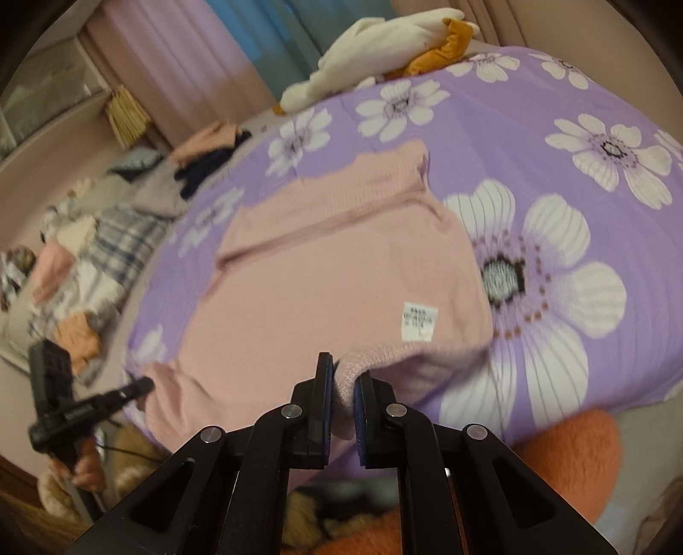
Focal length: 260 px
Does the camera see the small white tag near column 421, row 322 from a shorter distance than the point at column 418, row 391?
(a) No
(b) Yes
a
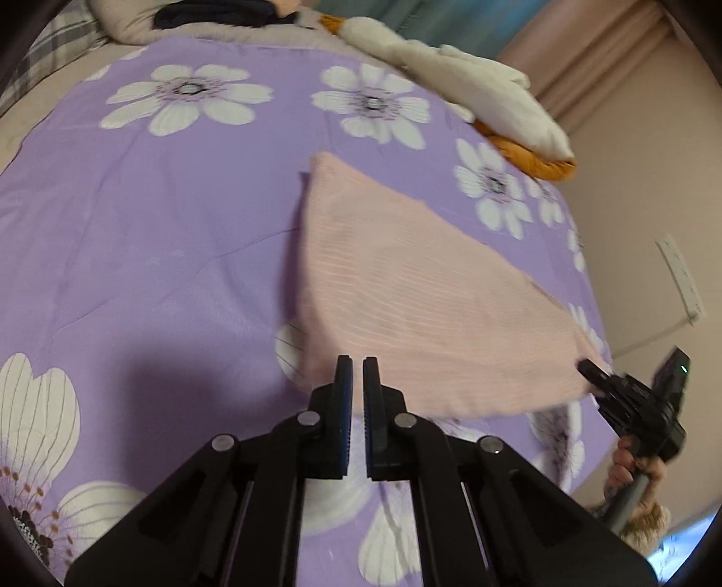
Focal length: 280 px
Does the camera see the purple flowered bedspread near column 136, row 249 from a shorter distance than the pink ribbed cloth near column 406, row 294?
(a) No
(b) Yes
b
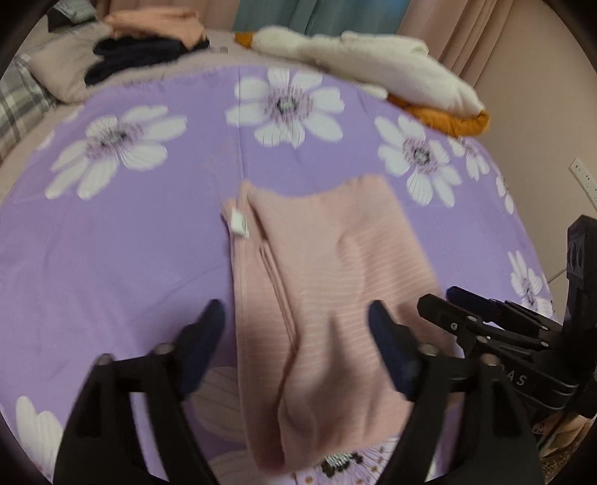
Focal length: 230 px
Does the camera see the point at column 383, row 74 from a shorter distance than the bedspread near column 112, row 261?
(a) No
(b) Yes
a
